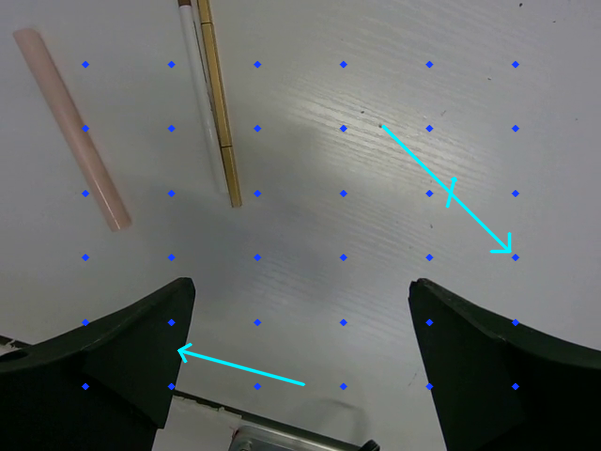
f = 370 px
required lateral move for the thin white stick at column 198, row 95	left
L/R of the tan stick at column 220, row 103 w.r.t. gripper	left
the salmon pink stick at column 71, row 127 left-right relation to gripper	left
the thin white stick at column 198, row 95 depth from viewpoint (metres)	0.23
